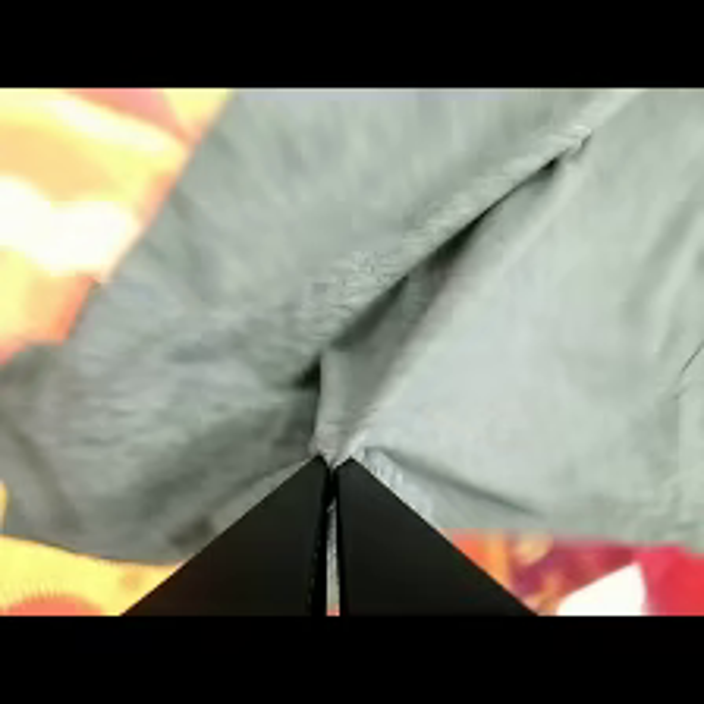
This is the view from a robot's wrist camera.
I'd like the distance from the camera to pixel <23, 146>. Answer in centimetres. approx. 22.7cm
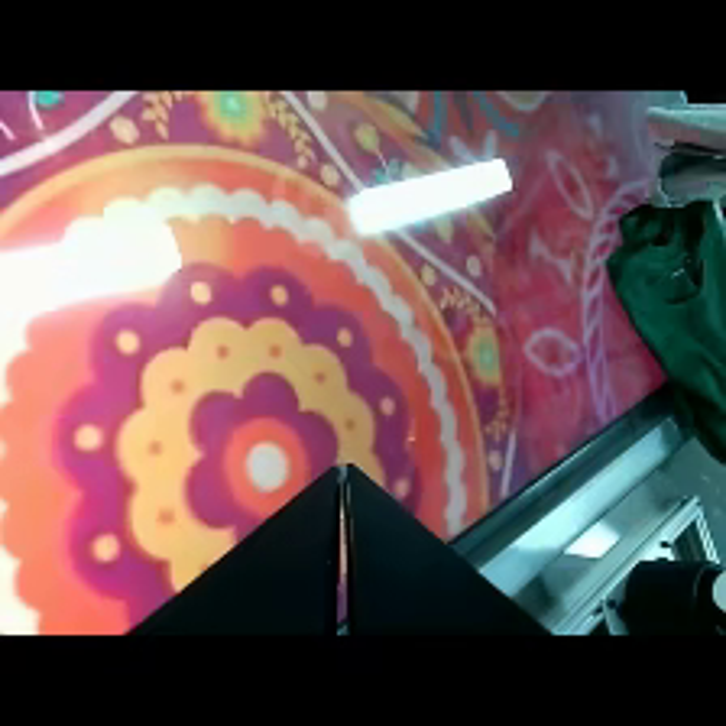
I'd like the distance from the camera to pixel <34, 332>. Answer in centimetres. approx. 45.9cm
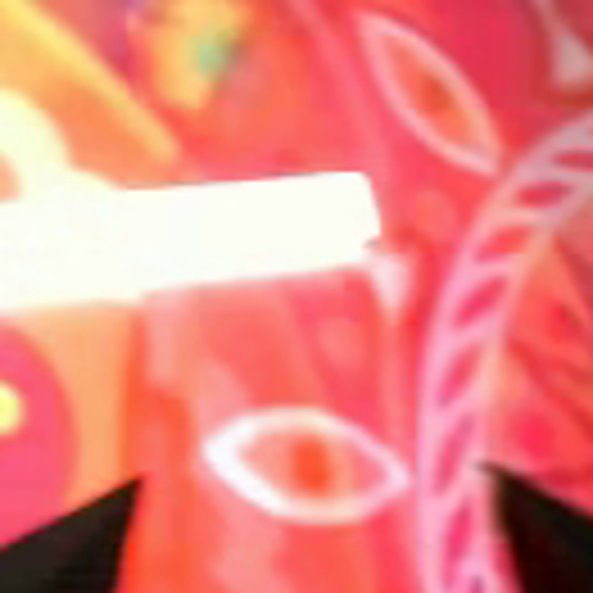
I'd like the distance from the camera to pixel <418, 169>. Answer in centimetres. approx. 45.0cm
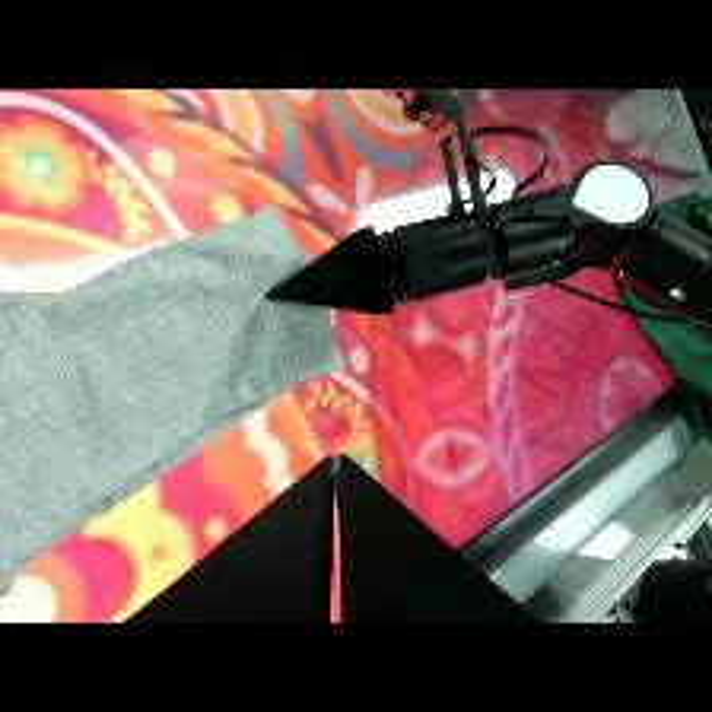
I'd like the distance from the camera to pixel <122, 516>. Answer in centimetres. approx. 47.4cm
